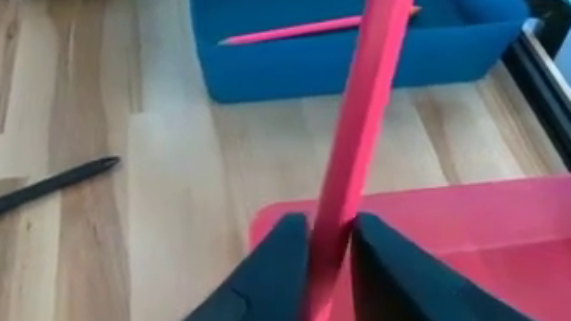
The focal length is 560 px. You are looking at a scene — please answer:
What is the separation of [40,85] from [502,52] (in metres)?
0.368

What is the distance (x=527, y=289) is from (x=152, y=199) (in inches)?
9.92

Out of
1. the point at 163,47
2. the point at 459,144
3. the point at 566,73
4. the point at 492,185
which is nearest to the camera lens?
the point at 492,185

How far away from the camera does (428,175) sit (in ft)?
1.347

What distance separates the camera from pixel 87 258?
0.352 metres

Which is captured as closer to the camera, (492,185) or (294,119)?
(492,185)

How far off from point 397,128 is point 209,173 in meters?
0.150

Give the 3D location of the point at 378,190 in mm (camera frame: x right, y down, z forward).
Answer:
(66, 21, 400)

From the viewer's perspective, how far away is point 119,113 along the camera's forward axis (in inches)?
16.73

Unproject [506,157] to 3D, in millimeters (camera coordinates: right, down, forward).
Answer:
(168, -2, 425)

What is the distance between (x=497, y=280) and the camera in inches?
14.24

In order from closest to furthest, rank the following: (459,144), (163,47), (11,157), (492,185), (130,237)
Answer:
1. (492,185)
2. (130,237)
3. (11,157)
4. (459,144)
5. (163,47)

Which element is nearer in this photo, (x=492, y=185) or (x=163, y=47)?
(x=492, y=185)

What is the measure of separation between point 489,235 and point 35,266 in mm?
288

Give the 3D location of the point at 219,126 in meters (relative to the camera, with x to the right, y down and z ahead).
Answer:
(-0.050, -0.026, 0.424)

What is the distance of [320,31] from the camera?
1.619 feet

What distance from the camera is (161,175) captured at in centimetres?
39.3

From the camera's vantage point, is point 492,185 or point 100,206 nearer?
point 492,185

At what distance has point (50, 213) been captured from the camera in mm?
369

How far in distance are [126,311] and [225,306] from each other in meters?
0.288

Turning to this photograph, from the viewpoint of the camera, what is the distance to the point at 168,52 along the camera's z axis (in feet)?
1.534

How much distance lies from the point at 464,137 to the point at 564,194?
104 mm

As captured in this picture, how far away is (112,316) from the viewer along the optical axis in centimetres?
33.1
